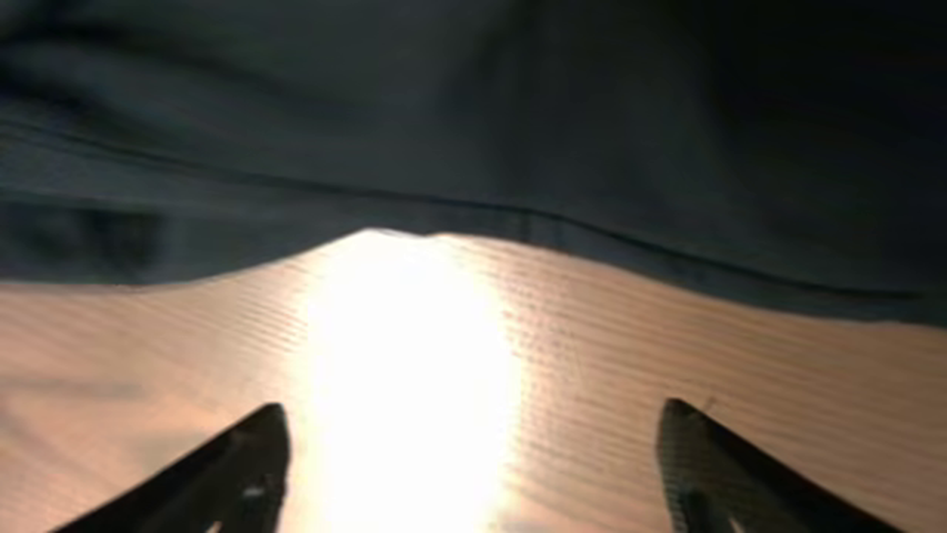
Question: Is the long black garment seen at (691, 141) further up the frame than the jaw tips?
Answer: yes

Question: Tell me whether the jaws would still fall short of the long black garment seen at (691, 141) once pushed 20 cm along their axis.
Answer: no

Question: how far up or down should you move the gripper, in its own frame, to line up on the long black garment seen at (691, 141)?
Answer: 4.3 cm up

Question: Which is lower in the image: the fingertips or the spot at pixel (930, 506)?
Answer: the spot at pixel (930, 506)

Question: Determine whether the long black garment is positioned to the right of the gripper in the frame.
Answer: yes

